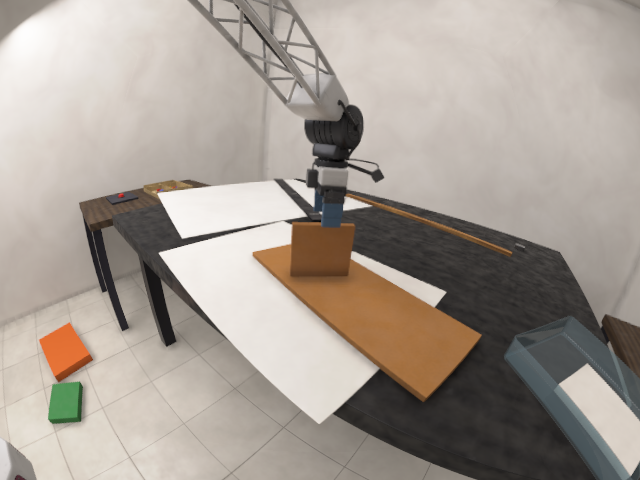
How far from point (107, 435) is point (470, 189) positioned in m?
2.418

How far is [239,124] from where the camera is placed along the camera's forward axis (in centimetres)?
226.6

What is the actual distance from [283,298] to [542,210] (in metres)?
1.738

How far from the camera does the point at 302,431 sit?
3.005 ft

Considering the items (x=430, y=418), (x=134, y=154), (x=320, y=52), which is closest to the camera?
(x=430, y=418)

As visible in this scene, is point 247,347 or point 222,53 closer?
point 247,347

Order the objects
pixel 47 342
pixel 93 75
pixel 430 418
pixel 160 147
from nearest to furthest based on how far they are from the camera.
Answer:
1. pixel 430 418
2. pixel 47 342
3. pixel 93 75
4. pixel 160 147

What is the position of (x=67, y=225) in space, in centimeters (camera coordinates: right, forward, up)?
(-172.0, 127.1, 9.9)

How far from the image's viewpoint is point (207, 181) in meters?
2.195

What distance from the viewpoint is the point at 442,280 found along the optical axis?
69.4 centimetres

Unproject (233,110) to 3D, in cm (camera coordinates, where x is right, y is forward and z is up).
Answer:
(-77.8, 215.6, 116.4)

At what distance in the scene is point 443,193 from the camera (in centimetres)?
173.2

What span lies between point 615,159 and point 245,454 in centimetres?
253.4

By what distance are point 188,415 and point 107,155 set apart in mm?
1689

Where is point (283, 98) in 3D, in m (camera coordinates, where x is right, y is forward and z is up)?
(-0.063, 0.418, 0.243)

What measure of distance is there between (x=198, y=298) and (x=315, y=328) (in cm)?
25.5

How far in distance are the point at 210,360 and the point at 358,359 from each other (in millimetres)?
1094

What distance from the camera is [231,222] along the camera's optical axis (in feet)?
3.132

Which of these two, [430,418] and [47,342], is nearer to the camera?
[430,418]

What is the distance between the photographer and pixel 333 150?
0.497 metres

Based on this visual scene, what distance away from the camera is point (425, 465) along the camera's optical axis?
2.477 feet

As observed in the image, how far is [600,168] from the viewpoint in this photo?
99.9cm
